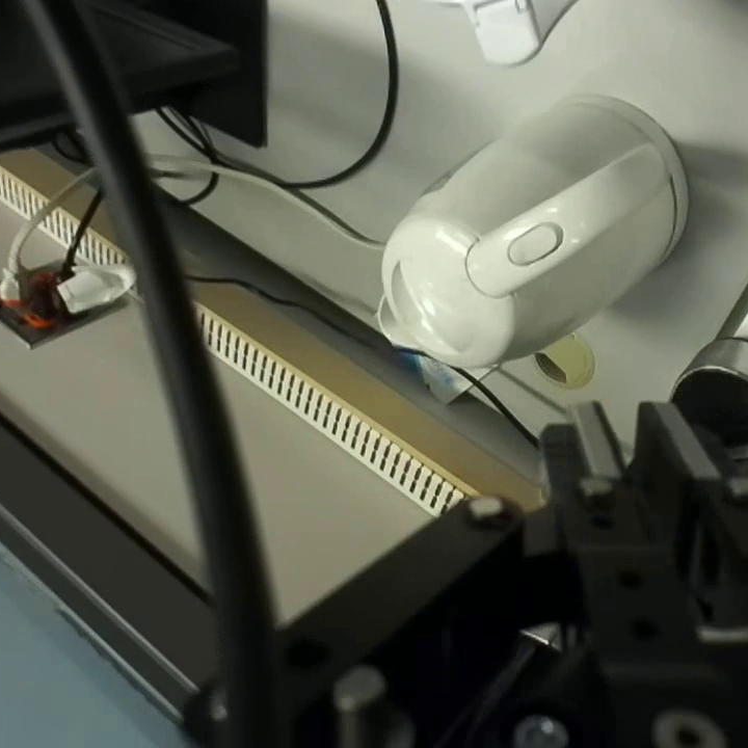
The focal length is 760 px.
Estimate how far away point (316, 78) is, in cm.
77.7
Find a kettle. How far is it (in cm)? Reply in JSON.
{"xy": [535, 234], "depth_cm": 43.0}
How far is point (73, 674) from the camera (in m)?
0.667
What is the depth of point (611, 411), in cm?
75.5
